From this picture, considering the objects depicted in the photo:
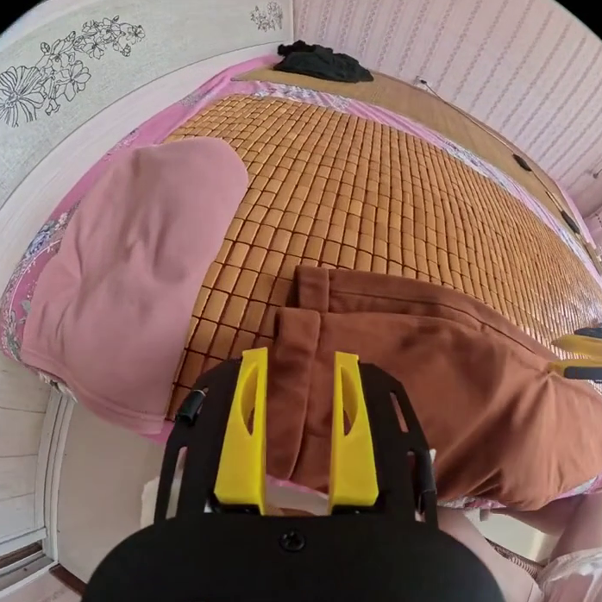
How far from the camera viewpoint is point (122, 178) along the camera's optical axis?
257 mm

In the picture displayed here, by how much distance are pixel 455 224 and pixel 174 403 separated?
0.602m

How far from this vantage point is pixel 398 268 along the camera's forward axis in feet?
1.200

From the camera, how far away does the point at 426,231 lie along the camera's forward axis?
1.410 ft

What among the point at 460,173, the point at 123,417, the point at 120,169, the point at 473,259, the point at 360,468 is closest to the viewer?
the point at 360,468

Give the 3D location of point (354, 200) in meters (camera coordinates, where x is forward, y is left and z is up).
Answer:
(0.428, -0.096, 0.187)

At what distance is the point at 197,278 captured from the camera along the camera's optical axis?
24.9 cm

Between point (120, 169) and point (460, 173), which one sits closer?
point (120, 169)

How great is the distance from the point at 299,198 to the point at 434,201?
12.21 inches

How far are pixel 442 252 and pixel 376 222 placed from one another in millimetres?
137

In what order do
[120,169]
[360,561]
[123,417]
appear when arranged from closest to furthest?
[360,561], [123,417], [120,169]

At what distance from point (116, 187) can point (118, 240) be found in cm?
8.9

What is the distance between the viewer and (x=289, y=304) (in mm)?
309

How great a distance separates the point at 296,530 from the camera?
0.125 feet

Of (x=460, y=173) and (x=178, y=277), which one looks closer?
(x=178, y=277)

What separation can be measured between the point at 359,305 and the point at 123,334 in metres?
0.265

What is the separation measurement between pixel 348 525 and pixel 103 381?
0.249 metres

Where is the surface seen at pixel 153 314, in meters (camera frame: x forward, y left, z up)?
(0.216, 0.146, -0.008)

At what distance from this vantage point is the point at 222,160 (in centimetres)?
26.4

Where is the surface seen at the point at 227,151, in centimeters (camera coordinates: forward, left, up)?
(26.9, 8.9, 19.0)

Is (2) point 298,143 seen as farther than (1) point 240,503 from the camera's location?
Yes

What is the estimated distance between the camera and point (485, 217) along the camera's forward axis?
523 millimetres

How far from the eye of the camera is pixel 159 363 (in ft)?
0.702
